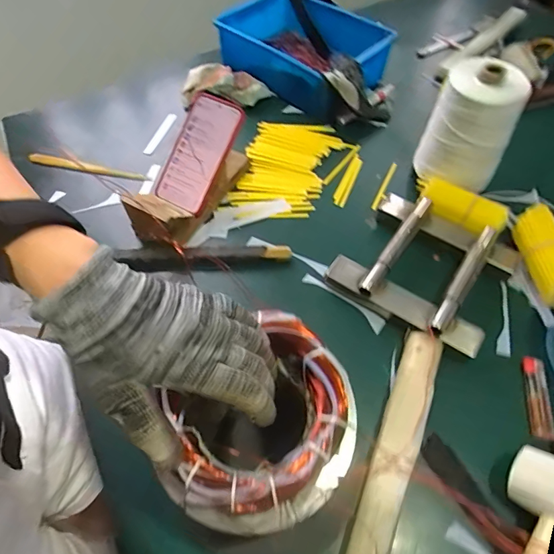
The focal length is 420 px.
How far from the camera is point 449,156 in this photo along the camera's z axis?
0.592 m

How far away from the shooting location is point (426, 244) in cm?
58.5

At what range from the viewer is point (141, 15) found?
55.94 inches

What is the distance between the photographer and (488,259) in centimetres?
54.5

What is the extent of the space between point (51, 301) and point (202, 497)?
0.494ft

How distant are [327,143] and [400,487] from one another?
52.1 cm

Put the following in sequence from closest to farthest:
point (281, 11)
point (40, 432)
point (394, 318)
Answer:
point (40, 432) < point (394, 318) < point (281, 11)

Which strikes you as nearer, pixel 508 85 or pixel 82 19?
pixel 508 85

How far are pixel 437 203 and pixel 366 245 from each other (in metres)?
0.131

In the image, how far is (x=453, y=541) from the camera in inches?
15.64

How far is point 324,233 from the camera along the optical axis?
0.605m

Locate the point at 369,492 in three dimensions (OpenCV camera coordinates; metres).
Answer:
(0.089, 0.207, 0.406)

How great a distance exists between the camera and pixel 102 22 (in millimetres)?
1536

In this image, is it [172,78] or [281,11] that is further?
[172,78]

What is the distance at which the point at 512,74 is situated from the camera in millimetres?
543

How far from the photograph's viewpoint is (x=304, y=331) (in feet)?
1.029

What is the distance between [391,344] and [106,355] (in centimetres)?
36.6

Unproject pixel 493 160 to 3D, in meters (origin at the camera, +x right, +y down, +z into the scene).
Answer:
(0.291, -0.156, 0.568)

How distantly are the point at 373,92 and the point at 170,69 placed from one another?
0.906 meters

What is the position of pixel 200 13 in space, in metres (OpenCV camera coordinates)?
(-0.222, -0.763, 1.223)

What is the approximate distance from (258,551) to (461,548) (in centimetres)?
18.9

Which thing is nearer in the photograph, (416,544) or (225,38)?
(416,544)

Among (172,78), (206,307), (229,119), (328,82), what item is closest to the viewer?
(206,307)
